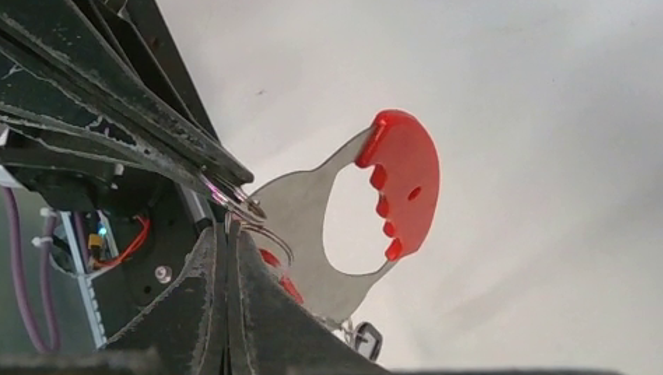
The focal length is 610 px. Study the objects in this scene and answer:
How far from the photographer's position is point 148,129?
154 mm

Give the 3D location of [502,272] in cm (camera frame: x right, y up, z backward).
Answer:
(10.6, -5.3, -40.5)

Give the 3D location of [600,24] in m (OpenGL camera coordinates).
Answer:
(0.178, 0.110, -0.435)

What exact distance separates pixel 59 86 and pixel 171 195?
346 mm

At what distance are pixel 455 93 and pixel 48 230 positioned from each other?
0.365 meters

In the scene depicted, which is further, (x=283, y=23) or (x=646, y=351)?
(x=283, y=23)

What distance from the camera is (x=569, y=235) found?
0.400 meters

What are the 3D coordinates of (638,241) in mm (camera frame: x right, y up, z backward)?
(178, -32, -389)

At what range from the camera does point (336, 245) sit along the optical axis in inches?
17.11

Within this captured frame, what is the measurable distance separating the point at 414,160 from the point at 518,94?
0.253 m

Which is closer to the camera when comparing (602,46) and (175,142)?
(175,142)

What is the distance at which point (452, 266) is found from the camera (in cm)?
41.5

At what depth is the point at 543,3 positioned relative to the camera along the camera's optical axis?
45.2 centimetres

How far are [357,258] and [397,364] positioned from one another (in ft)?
0.242

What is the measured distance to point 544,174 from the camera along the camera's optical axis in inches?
16.38

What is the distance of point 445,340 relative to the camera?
402mm

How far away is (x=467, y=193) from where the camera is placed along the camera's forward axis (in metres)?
0.426

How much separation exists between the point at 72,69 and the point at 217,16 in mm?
419

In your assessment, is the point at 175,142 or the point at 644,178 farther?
the point at 644,178

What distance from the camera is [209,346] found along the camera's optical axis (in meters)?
0.078

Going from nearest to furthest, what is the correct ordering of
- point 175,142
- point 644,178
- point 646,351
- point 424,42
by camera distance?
point 175,142, point 646,351, point 644,178, point 424,42

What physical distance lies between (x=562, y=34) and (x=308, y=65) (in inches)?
7.26

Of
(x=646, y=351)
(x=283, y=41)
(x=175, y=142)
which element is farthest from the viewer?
(x=283, y=41)
